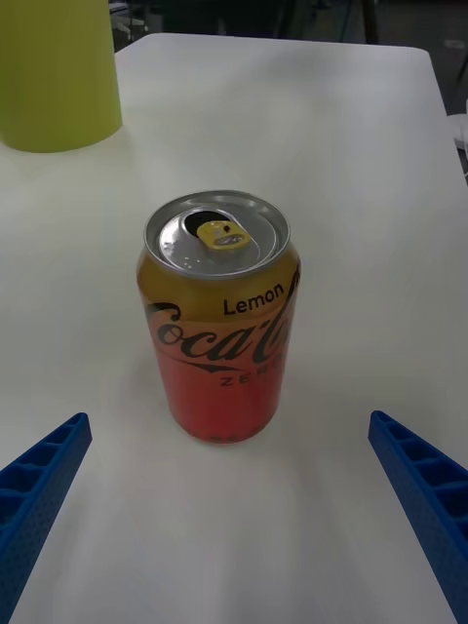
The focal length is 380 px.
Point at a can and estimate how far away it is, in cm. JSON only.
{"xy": [221, 318], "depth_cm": 13.5}
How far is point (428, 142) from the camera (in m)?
0.47
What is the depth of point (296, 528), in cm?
18.3
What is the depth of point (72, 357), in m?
0.25
